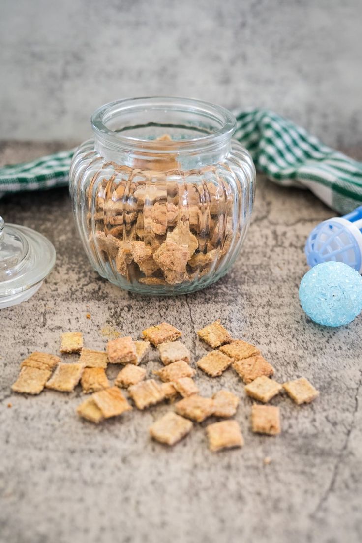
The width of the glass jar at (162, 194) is 13 cm.
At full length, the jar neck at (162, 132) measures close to 10 cm.
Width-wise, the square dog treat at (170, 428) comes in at 2 cm.
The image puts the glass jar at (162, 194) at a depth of 53 cm.
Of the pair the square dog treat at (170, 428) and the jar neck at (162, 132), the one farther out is the jar neck.
